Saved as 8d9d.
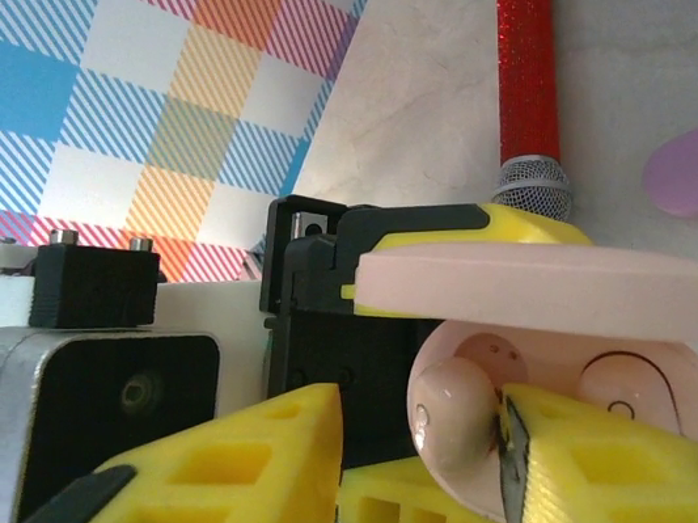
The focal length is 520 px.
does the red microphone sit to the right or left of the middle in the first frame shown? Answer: Right.
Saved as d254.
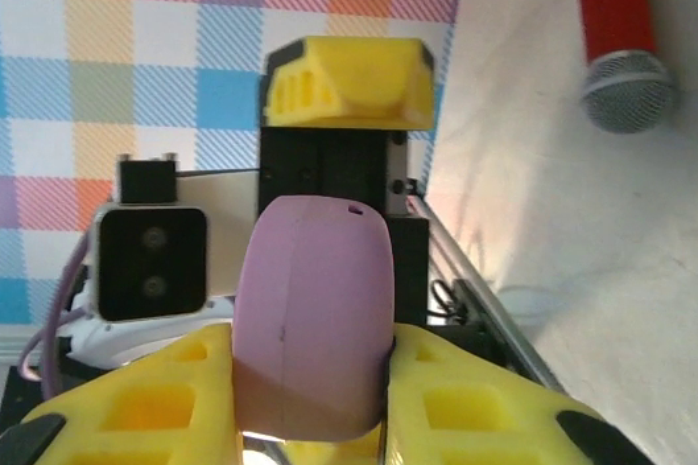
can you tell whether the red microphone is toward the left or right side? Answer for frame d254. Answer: Right.
